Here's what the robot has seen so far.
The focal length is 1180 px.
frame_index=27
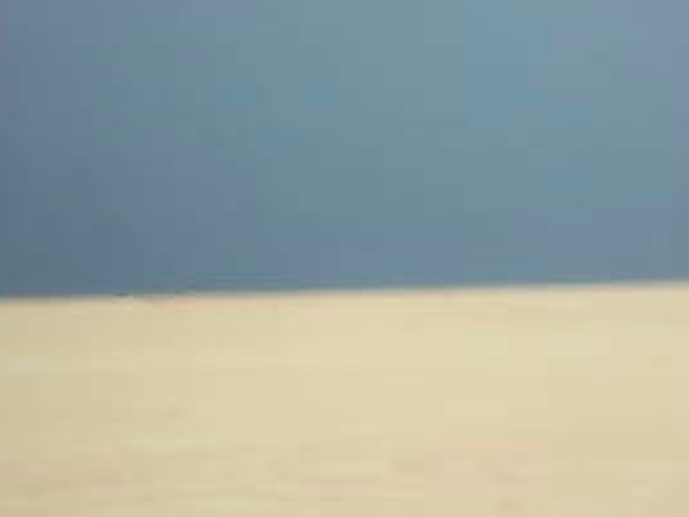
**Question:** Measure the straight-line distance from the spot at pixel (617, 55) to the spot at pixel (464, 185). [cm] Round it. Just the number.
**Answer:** 33

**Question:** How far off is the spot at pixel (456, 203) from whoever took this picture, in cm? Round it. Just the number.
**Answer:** 204

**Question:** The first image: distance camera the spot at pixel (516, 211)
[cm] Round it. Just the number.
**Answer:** 208

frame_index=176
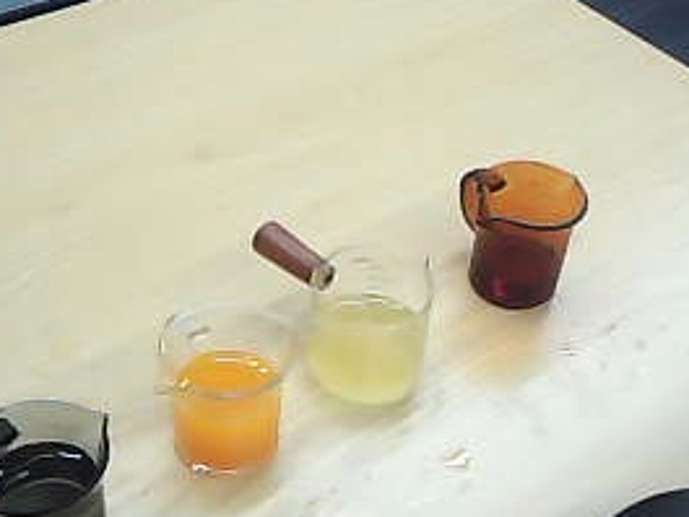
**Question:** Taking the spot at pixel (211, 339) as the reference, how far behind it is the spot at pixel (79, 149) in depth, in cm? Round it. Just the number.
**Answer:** 17

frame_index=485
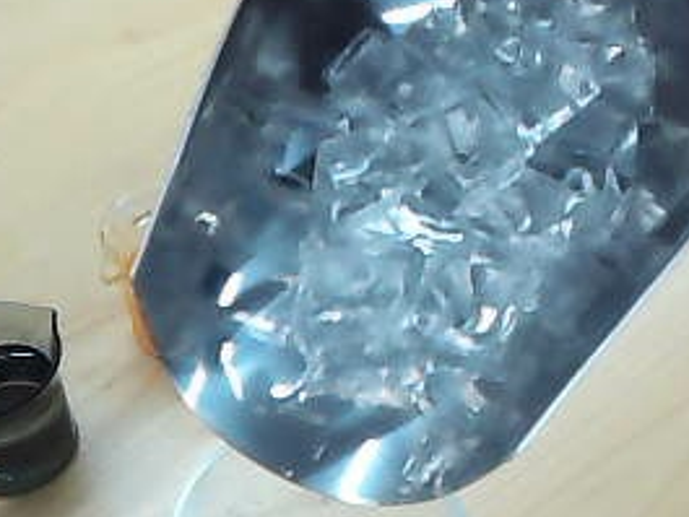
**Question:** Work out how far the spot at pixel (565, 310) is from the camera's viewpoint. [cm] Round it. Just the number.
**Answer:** 25

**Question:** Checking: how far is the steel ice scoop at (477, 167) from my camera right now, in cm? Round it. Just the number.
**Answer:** 27

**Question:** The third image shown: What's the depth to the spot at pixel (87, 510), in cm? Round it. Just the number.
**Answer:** 48

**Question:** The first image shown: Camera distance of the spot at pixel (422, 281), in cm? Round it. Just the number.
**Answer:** 211

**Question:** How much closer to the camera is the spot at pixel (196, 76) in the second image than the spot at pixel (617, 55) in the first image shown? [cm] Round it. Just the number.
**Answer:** 117

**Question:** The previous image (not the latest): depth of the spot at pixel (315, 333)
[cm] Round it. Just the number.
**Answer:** 58

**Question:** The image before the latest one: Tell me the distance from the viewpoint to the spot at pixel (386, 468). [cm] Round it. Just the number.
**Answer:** 56

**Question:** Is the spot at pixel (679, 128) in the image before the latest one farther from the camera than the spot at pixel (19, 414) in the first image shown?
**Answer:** yes

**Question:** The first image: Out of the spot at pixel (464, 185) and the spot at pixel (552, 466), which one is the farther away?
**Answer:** spot at pixel (464, 185)

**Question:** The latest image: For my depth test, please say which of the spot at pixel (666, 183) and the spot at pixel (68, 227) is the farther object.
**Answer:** spot at pixel (68, 227)

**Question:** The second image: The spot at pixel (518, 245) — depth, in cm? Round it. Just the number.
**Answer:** 61

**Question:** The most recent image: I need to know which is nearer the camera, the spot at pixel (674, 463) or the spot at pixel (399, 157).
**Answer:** spot at pixel (399, 157)

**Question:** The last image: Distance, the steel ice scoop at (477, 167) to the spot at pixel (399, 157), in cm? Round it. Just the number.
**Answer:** 2

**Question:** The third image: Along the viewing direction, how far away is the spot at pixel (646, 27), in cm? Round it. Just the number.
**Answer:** 28

